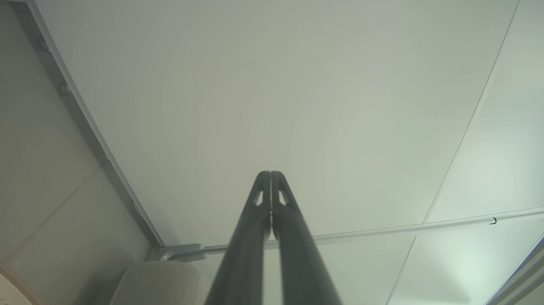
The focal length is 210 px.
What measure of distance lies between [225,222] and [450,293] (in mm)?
1546

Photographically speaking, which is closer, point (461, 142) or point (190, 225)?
point (461, 142)

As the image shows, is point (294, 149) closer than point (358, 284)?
Yes

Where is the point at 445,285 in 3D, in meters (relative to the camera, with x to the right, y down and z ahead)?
(1.065, 0.816, 1.205)

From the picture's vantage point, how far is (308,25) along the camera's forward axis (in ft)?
1.706

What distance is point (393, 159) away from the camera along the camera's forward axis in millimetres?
728

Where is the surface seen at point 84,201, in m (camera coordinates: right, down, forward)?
(-0.573, 0.150, 0.630)

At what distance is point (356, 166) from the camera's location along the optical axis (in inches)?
29.35

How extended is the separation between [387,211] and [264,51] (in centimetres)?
77.1

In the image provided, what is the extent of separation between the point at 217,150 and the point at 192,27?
1.114ft

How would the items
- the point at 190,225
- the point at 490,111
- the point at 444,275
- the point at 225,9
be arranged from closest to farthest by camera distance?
the point at 225,9, the point at 490,111, the point at 190,225, the point at 444,275

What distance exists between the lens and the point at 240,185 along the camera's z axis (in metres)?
0.770

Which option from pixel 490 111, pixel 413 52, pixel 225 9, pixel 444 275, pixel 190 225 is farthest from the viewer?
pixel 444 275

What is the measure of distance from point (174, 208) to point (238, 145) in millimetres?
383

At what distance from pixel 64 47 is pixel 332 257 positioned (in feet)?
4.001

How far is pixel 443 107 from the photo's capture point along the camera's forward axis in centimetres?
63.3

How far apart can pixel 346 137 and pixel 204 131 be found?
0.444m

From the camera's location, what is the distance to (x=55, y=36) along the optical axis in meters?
0.494

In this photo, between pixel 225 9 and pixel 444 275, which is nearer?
pixel 225 9

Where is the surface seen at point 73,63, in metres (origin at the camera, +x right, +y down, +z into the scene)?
(-0.503, -0.228, 0.528)

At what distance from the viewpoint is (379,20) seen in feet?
1.709

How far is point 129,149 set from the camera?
26.28 inches

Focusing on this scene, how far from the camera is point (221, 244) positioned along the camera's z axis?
0.947 metres
